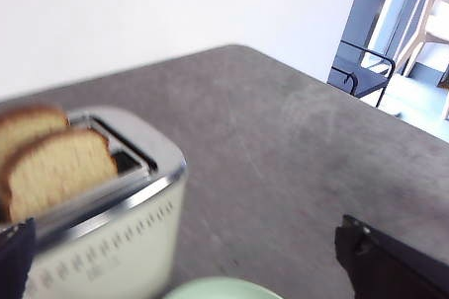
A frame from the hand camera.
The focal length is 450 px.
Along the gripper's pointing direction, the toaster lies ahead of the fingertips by 21.6 centimeters.
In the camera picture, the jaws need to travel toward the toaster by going down.
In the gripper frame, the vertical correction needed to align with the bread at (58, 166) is 8.1 centimeters down.
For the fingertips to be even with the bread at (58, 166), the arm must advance 23.3 centimeters.
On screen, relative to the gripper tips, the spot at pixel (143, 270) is lower.
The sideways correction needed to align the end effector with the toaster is 7.1 centimeters to the left.
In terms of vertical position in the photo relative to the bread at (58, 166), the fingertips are further down.
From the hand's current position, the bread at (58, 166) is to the left.
